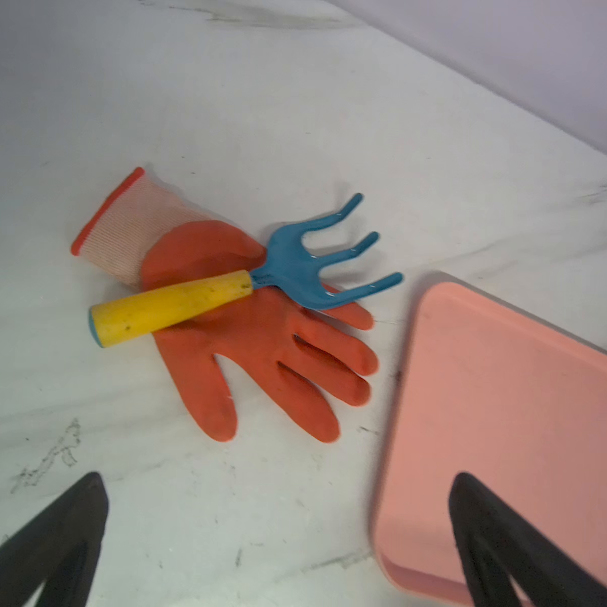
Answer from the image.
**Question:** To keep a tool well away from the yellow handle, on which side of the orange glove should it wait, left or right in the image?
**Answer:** right

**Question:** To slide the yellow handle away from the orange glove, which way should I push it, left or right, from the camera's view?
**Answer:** left

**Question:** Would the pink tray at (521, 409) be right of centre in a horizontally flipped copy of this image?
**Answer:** no

